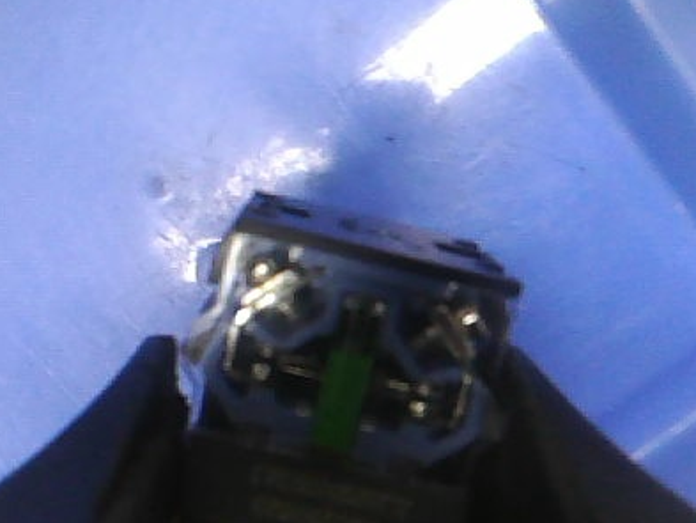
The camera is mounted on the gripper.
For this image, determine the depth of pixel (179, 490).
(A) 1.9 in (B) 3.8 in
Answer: (B)
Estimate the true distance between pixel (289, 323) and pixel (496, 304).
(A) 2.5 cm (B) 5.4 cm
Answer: (A)
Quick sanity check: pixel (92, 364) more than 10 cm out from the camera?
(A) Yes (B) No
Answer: (A)
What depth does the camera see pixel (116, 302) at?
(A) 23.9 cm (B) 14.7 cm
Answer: (A)
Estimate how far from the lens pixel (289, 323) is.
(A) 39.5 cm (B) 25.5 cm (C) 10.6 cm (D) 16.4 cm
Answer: (C)
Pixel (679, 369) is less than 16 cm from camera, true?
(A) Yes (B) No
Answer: (B)
